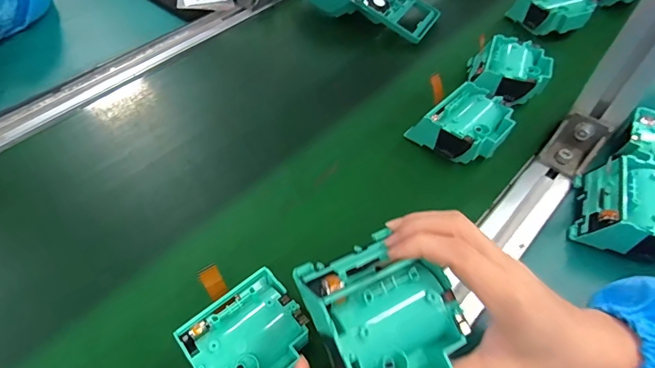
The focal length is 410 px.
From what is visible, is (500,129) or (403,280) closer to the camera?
(403,280)

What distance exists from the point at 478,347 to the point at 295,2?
1.764 feet

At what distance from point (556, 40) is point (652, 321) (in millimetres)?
413

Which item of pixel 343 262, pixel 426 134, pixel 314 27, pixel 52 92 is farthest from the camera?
pixel 314 27

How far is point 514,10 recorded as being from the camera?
0.561m

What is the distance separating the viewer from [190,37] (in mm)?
535

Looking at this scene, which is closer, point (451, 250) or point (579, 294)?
point (451, 250)

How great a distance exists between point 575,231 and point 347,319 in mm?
229

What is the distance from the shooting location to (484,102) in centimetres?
40.3

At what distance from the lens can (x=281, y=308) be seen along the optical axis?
0.271m

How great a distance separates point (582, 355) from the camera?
0.742 feet

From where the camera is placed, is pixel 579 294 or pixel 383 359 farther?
pixel 579 294

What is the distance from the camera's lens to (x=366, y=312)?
0.734 ft

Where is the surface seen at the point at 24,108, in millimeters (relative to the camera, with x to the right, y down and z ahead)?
(-351, -88, 441)

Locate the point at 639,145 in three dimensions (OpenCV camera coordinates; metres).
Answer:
(0.258, -0.033, 0.363)

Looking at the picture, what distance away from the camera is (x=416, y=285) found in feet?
0.759

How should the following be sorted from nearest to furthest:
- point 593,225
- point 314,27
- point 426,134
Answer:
point 593,225, point 426,134, point 314,27

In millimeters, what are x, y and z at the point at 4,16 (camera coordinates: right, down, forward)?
(-427, -222, 495)

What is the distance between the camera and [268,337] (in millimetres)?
263

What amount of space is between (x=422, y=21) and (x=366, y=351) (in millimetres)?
461

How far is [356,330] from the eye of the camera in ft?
0.713

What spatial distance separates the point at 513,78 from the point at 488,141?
0.098 meters

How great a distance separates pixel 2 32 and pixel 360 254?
580mm
